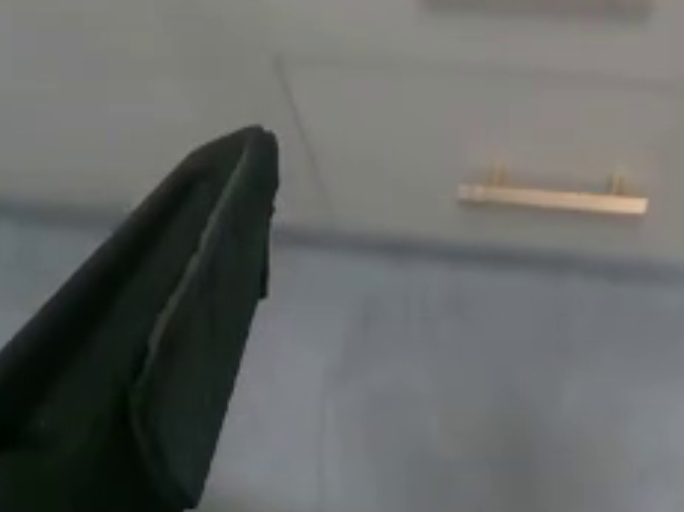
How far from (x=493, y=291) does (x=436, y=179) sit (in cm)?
12.3

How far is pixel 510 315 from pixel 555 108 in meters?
0.226

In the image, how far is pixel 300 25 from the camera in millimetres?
727

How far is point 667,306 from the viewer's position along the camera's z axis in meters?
0.848

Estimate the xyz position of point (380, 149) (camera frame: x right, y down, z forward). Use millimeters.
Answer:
(35, -91, 836)

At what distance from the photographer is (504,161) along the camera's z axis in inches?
31.76

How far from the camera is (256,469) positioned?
2.833 feet

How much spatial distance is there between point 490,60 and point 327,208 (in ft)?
0.937

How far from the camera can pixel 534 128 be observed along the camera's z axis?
2.484 feet

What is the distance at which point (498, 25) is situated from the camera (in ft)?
2.200

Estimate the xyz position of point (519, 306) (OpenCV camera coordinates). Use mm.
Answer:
(163, 47, 884)

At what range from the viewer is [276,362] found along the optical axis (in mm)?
914

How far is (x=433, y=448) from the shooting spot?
827 millimetres

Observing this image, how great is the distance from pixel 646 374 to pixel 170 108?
1.520ft

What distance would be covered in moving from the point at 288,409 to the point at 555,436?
23.3 centimetres

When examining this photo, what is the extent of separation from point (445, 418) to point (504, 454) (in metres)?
0.061

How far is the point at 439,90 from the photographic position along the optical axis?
749 millimetres

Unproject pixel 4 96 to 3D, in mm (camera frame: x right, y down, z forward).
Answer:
(-279, -140, 913)
